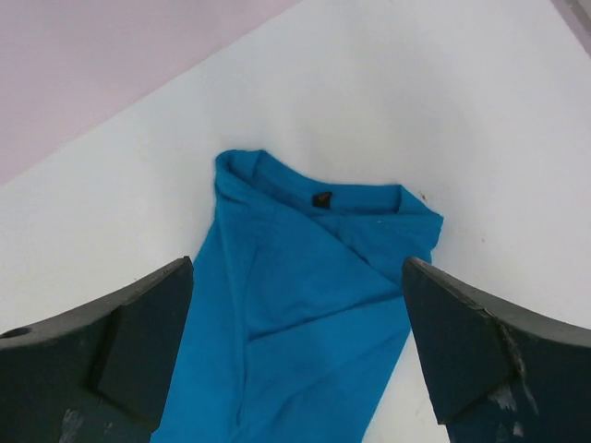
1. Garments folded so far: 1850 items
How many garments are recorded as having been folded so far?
A total of 1850 items have been folded so far.
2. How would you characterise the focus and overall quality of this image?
The image is somewhat soft and low in detail, although the main shapes remain clearly distinguishable.
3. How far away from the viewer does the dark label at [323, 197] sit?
35.0 centimetres
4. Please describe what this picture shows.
The picture shows a piece of blue fabric, apparently a folded garment with a small dark tag, lying on a white surface between two dark gripper fingers.
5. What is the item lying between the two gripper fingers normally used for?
It appears to be a folded garment, which is normally worn as clothing.
